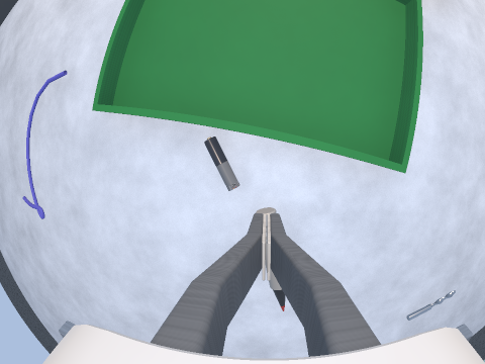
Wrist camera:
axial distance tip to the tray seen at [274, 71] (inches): 1.7
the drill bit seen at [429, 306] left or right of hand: right
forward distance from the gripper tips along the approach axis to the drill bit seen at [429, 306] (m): 0.032
